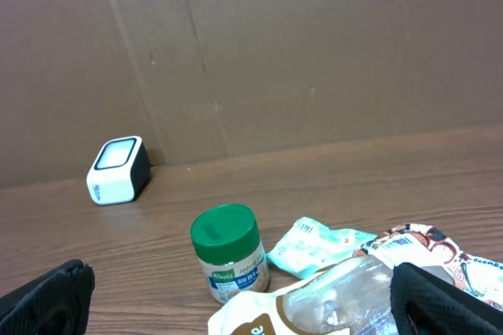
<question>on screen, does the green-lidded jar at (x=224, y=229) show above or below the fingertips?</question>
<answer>Above.</answer>
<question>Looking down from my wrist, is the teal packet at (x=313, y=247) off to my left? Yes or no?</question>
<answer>No.</answer>
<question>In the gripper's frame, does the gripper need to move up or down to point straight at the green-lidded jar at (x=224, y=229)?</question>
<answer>Down.</answer>
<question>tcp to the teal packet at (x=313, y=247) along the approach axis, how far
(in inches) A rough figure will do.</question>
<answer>Roughly 8 inches.</answer>
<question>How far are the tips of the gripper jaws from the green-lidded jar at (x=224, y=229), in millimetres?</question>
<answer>Roughly 193 millimetres.</answer>
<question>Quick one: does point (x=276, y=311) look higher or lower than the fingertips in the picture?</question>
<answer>Lower.</answer>
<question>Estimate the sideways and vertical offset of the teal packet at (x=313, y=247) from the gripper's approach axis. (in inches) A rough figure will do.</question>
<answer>Right: 3 inches, then down: 6 inches.</answer>
